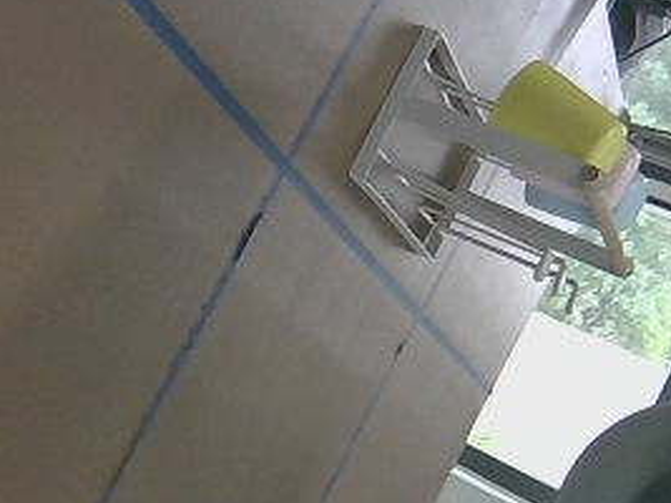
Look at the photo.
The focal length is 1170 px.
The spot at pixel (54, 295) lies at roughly 63.2 cm from the camera.
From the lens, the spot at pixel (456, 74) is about 98.1 cm away.
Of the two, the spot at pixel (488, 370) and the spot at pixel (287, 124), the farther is the spot at pixel (488, 370).
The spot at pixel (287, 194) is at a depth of 82.3 cm.
